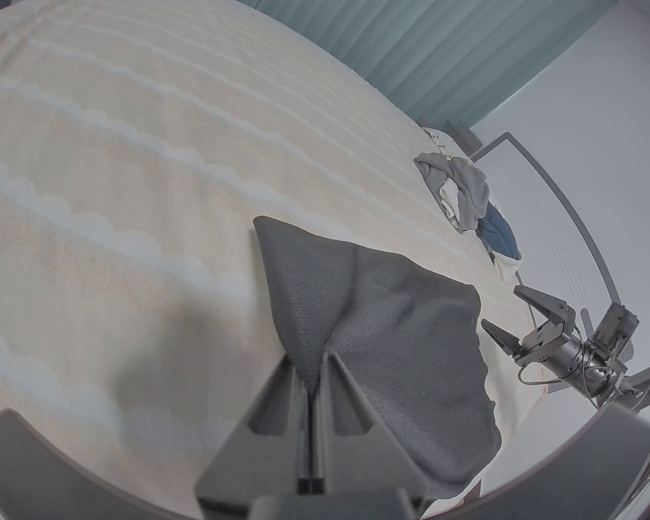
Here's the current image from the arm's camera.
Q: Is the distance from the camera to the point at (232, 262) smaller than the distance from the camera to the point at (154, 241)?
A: No
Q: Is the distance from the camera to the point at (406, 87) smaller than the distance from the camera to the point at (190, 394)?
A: No
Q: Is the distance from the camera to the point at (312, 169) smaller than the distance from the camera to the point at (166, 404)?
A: No
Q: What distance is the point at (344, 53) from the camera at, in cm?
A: 95.1
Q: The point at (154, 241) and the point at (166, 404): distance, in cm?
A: 8.0
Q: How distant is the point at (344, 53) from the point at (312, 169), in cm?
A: 135.3
